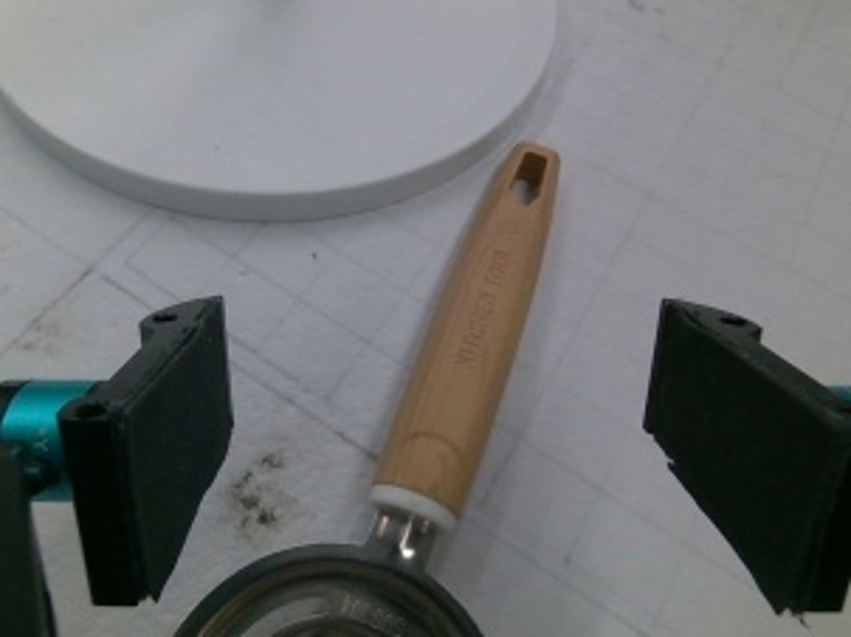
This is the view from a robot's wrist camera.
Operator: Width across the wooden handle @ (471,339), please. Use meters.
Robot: 0.022m
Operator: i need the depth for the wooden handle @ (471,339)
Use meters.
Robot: 0.149m
